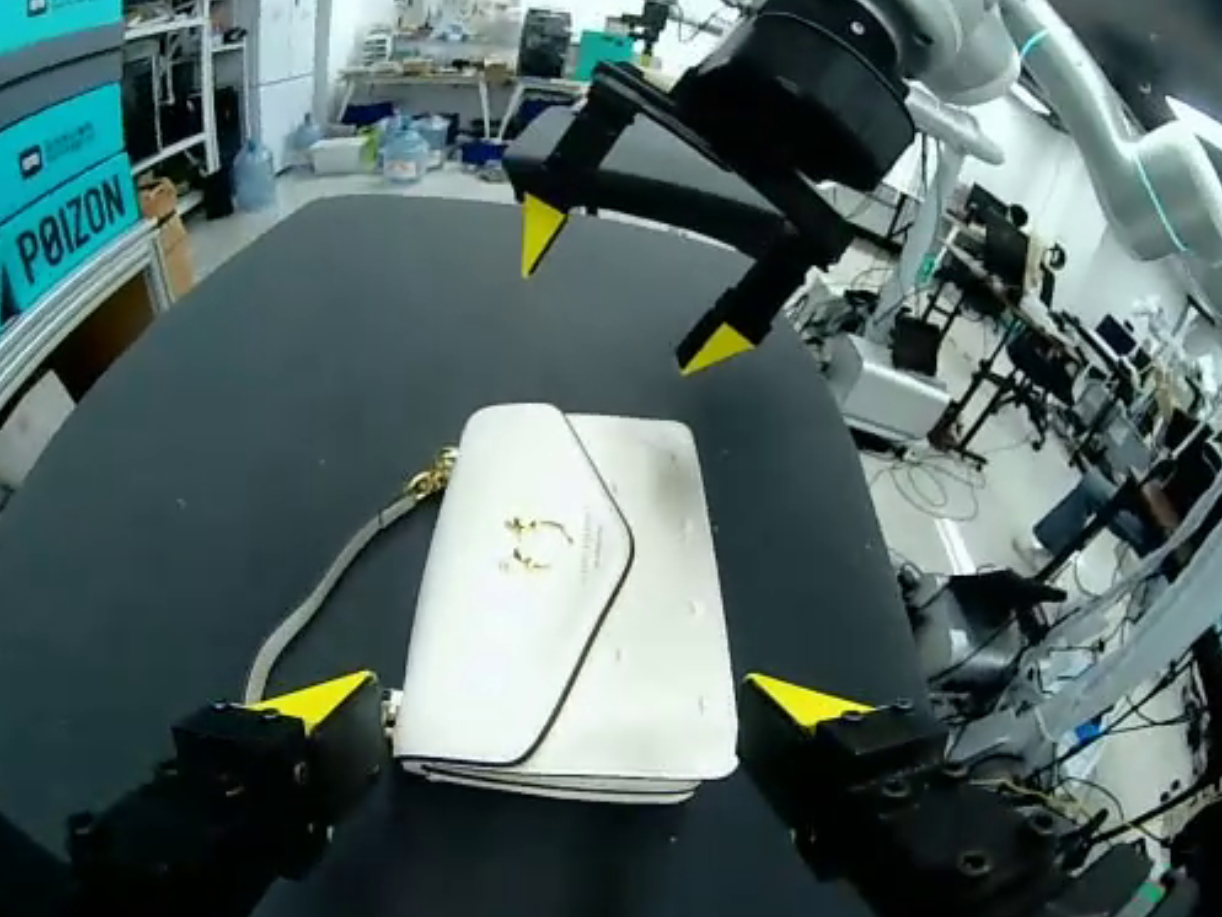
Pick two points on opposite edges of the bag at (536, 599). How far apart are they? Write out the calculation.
Real size ≈ 13.3 cm
Edge pixels: (421, 584), (725, 624)
Size in the image = √((725 − 421)² + (624 − 584)²) = 307 px
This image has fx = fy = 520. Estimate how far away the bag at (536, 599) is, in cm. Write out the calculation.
Depth = focal length × real size ÷ size in the image = 520 × 13.3 ÷ 307 = 22.5 cm
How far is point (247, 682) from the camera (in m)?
0.216
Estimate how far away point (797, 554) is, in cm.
32.5
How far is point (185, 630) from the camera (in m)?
0.224
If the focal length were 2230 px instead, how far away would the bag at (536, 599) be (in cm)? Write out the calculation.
Depth = focal length × real size ÷ size in the image = 2230 × 13.3 ÷ 307 = 96.6 cm
